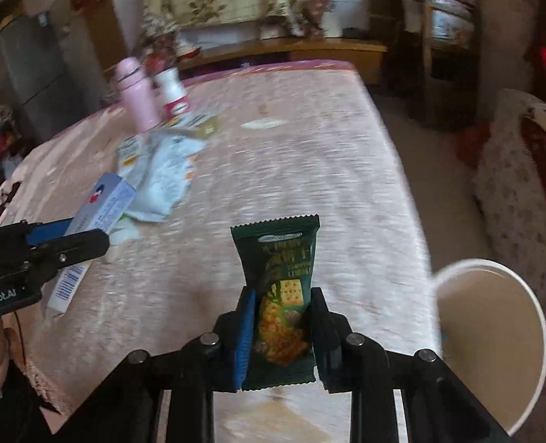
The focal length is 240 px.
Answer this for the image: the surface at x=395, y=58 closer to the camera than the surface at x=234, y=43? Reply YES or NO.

YES.

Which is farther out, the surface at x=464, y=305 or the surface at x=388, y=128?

The surface at x=388, y=128.

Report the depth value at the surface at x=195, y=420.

About 42 millimetres.

